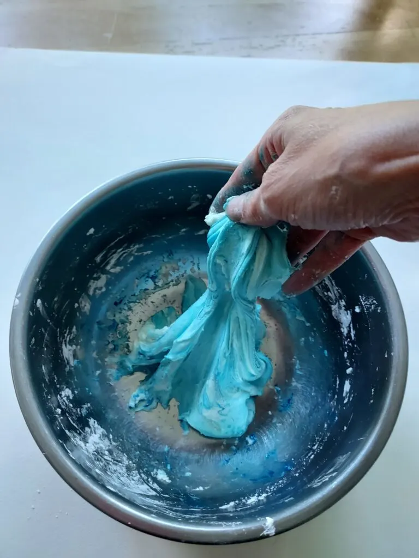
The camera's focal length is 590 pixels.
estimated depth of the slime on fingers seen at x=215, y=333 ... 37 centimeters
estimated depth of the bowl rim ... 27 centimeters
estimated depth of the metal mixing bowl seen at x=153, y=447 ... 35 centimeters
